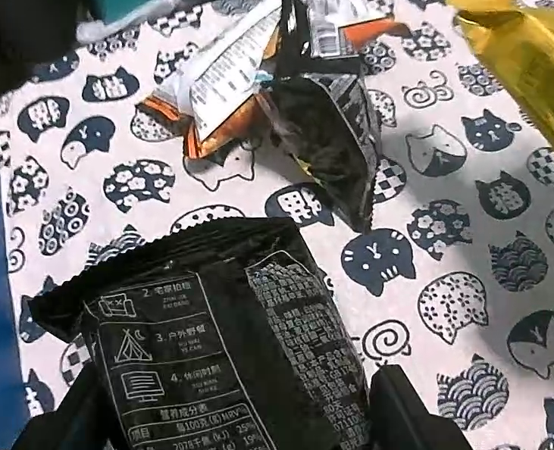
How much further from the lens than the spot at (x=207, y=111) is the spot at (x=250, y=6)?
(A) 8.0 centimeters
(B) 16.3 centimeters

(A) 8.0 centimeters

How much further from the lens than the spot at (x=534, y=261) is the spot at (x=412, y=136)?
(A) 1.3 centimeters
(B) 2.4 centimeters
(C) 8.1 centimeters
(D) 4.4 centimeters

(D) 4.4 centimeters

How much further from the lens than the spot at (x=287, y=273) is the spot at (x=416, y=229)?
(A) 26.8 centimeters
(B) 13.0 centimeters

(B) 13.0 centimeters

Tell me the distance from the viewpoint to the spot at (x=289, y=107).
(A) 14.7 centimeters
(B) 21.1 centimeters

(B) 21.1 centimeters

